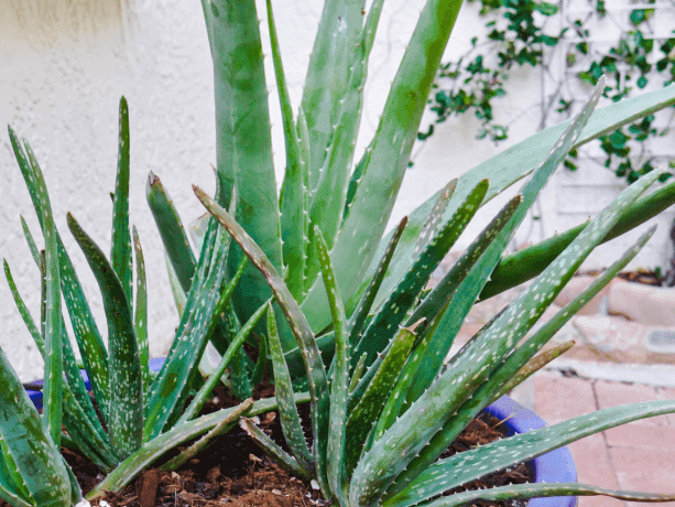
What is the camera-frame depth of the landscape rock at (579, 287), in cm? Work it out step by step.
Edge pixels: (560, 292), (600, 311)
Physical span parallel to the image plane ≈ 15.2 cm
Span in the image = √((600 − 560)² + (311 − 292)²) = 44 px
Focal length ≈ 790 px
Depth = focal length × physical span / span in the image = 790 × 15.2 / 44 = 272.9 cm
